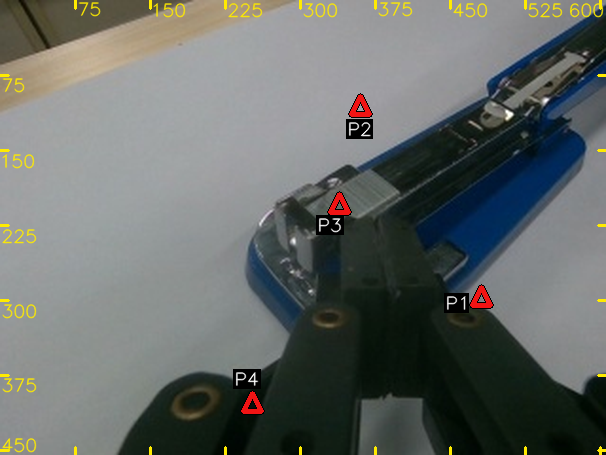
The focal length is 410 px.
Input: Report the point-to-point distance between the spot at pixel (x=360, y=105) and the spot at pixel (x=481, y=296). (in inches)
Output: Approx. 4.2 inches
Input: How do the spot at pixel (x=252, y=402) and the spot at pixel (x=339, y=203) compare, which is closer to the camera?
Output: The spot at pixel (x=252, y=402)
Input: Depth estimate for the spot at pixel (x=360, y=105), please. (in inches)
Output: Approx. 7.6 inches
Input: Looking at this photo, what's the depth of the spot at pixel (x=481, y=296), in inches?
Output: Approx. 4.9 inches
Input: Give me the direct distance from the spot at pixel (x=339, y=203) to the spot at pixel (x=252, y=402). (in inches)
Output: Approx. 1.7 inches
